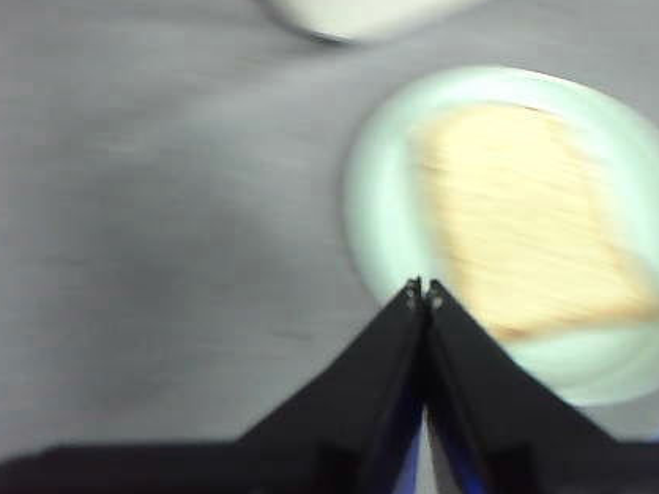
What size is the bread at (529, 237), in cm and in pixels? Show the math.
Physical size ≈ 15.0 cm
Edges: (466, 109), (576, 330)
Size in pixels = √((576 - 466)² + (330 - 109)²) = 247 px
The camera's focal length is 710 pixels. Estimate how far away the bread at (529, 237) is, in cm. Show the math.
Depth = focal length · physical size / size in pixels = 710 · 15.0 / 247 = 43.1 cm
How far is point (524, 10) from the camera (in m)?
0.512
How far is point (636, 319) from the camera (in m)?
0.404
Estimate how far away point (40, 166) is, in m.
0.404
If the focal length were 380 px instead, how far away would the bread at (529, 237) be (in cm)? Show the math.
Depth = focal length · physical size / size in pixels = 380 · 15.0 / 247 = 23.1 cm
